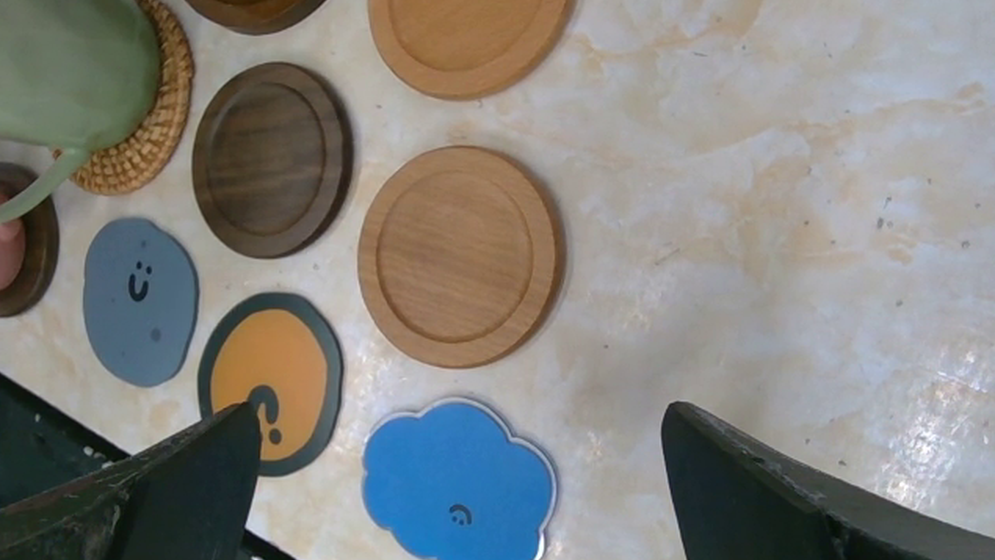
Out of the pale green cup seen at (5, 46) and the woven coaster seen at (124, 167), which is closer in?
pale green cup
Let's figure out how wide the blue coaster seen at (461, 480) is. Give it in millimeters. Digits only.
86
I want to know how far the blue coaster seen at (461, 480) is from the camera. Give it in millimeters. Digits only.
283
